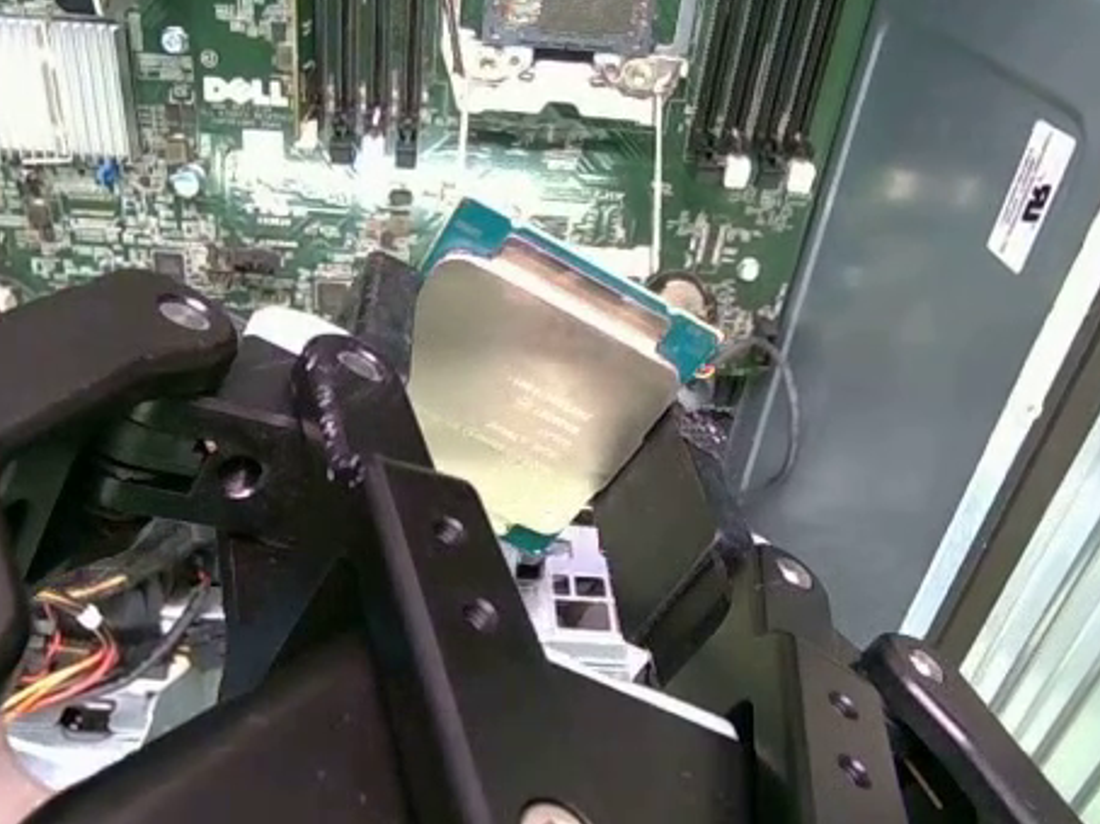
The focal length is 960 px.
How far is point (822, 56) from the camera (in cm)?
29.2
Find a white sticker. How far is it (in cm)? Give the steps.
Location: (1047, 156)
Edges: (1004, 262), (1057, 129)
Size in the image = sqrt((1057 - 1004)**2 + (262 - 129)**2) = 143 px
Physical size ~ 2.9 cm
Distance = focal length * physical size / size in the image = 960 * 2.9 / 143 = 19.5 cm
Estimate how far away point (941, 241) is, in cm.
24.4
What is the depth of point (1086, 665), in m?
0.47
